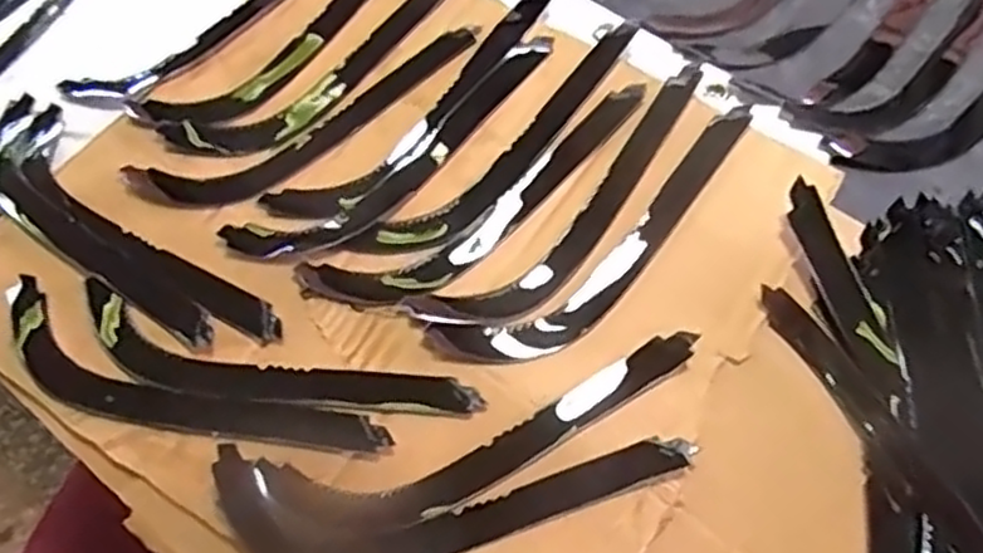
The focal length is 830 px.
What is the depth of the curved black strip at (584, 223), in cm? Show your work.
Edge pixels: (415, 317), (702, 75)
Physical size ≈ 19.9 cm
Apparent size = √((702 − 415)² + (317 − 75)²) = 375 px
Distance from the camera = focal length × physical size ÷ apparent size = 830 × 19.9 ÷ 375 = 44.0 cm
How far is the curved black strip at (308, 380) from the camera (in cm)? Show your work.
Edge pixels: (86, 297), (483, 407)
Physical size ≈ 20.5 cm
Apparent size = √((483 − 86)² + (407 − 297)²) = 412 px
Distance from the camera = focal length × physical size ÷ apparent size = 830 × 20.5 ÷ 412 = 41.3 cm
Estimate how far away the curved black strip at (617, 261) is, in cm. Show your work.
Edge pixels: (434, 346), (752, 118)
Physical size ≈ 20.2 cm
Apparent size = √((752 − 434)² + (346 − 118)²) = 391 px
Distance from the camera = focal length × physical size ÷ apparent size = 830 × 20.2 ÷ 391 = 42.9 cm
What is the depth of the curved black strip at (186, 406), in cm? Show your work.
Edge pixels: (12, 288), (384, 445)
Physical size ≈ 19.5 cm
Apparent size = √((384 − 12)² + (445 − 288)²) = 404 px
Distance from the camera = focal length × physical size ÷ apparent size = 830 × 19.5 ÷ 404 = 40.1 cm
